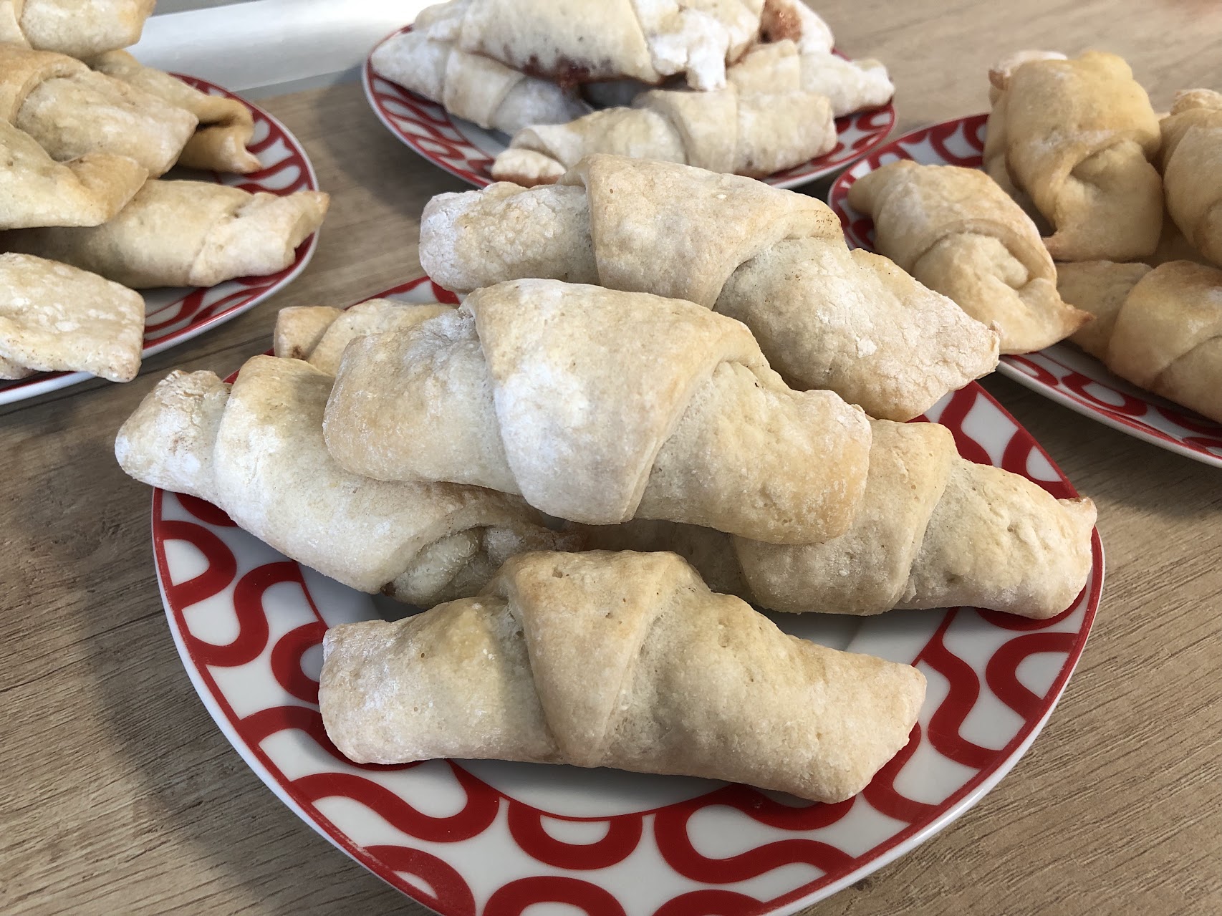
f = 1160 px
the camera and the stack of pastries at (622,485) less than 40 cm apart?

Yes.

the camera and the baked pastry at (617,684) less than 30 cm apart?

Yes.

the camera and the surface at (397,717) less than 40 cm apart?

Yes.

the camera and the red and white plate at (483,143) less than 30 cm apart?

No.

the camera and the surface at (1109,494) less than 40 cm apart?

Yes.

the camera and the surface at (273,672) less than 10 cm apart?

No.

